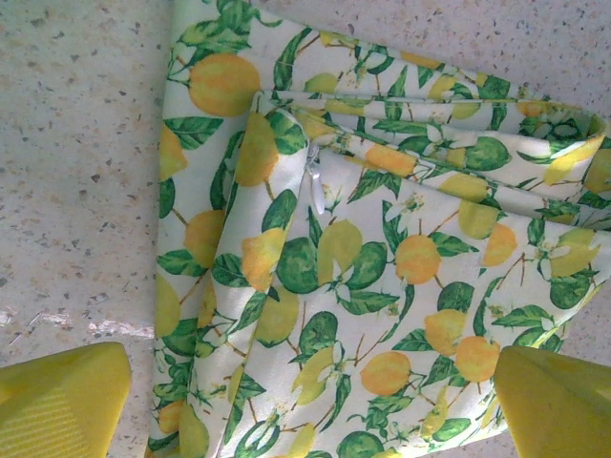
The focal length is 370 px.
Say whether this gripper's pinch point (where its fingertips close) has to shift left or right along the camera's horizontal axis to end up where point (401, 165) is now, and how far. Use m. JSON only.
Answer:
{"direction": "right", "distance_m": 0.037}

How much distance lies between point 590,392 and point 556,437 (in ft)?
0.042

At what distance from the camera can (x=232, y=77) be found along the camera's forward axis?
0.421 ft

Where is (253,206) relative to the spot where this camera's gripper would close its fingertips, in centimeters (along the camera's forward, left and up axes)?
(2.6, 1.8, 4.1)

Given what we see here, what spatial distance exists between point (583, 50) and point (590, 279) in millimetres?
117

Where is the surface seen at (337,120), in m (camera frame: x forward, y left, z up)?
(0.142, -0.012, 0.041)

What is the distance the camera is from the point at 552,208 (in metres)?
0.170

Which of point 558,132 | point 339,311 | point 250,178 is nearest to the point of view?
point 250,178

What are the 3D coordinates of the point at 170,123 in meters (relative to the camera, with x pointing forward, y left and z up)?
(0.126, 0.046, 0.036)

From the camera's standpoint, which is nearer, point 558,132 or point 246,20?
point 246,20

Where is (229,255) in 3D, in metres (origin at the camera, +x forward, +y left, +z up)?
(0.121, 0.025, -0.009)

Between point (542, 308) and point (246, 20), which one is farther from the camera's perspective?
point (542, 308)

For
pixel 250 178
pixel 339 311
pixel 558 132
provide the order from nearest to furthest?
pixel 250 178
pixel 339 311
pixel 558 132

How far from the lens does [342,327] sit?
0.505 feet

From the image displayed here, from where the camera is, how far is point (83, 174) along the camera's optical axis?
0.419 ft

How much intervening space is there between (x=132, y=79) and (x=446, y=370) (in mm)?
176

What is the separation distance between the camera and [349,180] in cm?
14.2

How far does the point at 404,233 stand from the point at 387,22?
0.285 feet

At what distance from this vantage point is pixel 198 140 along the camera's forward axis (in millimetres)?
129

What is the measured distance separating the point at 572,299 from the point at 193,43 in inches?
7.60

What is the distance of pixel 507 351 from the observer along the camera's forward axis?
0.292 ft

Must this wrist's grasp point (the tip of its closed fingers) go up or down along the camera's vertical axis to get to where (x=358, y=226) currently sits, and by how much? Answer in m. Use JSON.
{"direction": "up", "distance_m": 0.035}

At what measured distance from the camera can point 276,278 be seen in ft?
0.435

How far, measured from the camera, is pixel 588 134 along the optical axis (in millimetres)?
177

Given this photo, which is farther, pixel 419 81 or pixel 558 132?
pixel 558 132

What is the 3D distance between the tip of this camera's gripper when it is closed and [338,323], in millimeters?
61

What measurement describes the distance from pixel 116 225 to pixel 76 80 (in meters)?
0.050
